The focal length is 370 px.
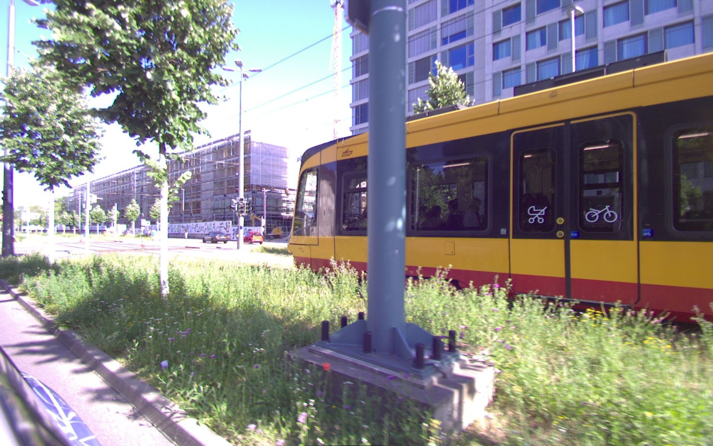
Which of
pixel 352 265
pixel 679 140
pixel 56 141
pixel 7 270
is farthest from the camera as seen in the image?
pixel 56 141

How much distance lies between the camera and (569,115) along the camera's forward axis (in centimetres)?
505

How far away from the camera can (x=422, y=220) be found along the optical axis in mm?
6633

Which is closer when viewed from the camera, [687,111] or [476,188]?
[687,111]

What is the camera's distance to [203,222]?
74.8 meters

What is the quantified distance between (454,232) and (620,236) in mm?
2215

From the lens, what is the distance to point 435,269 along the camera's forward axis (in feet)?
20.7

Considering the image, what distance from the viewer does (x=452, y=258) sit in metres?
6.11

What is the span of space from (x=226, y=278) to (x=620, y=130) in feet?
26.6

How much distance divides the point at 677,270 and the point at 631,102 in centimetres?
201

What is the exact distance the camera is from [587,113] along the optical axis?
484 centimetres

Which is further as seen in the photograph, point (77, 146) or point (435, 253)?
point (77, 146)

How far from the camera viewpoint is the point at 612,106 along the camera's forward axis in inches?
186

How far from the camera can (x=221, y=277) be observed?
8544mm

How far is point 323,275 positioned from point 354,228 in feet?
4.20

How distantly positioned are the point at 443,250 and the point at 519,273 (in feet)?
4.10

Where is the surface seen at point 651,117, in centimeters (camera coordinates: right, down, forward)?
(358, -121, 442)

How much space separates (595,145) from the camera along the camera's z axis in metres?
4.83

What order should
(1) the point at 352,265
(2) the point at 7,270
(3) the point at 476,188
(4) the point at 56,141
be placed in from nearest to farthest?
(3) the point at 476,188
(1) the point at 352,265
(2) the point at 7,270
(4) the point at 56,141

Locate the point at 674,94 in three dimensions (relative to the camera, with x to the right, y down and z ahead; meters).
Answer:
(3.79, -1.45, 4.34)

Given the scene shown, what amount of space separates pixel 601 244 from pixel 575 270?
0.45 metres

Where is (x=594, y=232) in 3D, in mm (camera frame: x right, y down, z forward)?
(3130, 137, 4765)

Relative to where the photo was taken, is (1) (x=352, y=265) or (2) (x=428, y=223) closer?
(2) (x=428, y=223)
